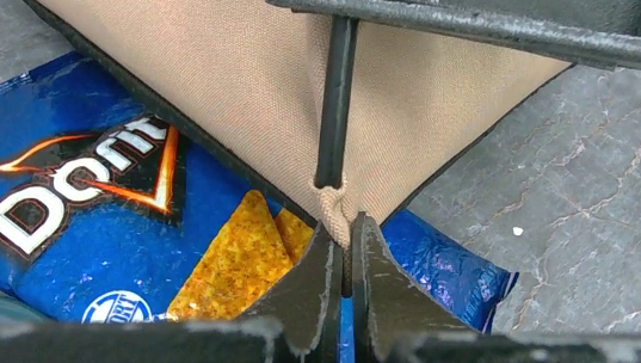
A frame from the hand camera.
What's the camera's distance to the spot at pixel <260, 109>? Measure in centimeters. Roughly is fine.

I'd estimate 16 centimeters.

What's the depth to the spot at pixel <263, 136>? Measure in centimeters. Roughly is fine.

About 16 centimeters from the camera.

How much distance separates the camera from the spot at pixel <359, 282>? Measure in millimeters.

Somewhere near 96 millimeters.

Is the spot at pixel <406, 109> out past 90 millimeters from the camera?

Yes

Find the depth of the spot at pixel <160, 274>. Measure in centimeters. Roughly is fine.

It's 23 centimeters away.

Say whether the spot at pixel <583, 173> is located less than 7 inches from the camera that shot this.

No

